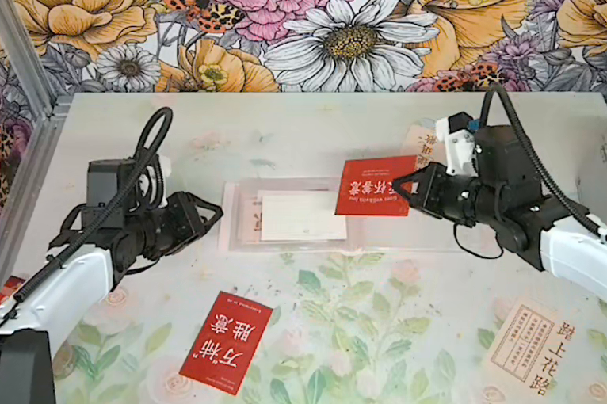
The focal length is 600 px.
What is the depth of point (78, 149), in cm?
116.8
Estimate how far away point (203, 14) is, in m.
1.12
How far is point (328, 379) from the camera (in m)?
0.88
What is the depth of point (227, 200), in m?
1.08
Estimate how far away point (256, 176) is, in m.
1.12
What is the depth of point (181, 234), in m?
0.81
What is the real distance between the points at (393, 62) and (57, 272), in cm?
81.7
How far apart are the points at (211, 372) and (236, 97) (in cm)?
59.0
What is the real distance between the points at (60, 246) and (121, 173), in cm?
12.1
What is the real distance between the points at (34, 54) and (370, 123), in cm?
67.7
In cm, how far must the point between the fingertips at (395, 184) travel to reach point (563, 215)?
28.4
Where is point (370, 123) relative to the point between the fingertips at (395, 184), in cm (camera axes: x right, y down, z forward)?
-0.3, -10.8, 32.6
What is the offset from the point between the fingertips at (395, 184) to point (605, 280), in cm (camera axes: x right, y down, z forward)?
15.4, 7.5, -31.7
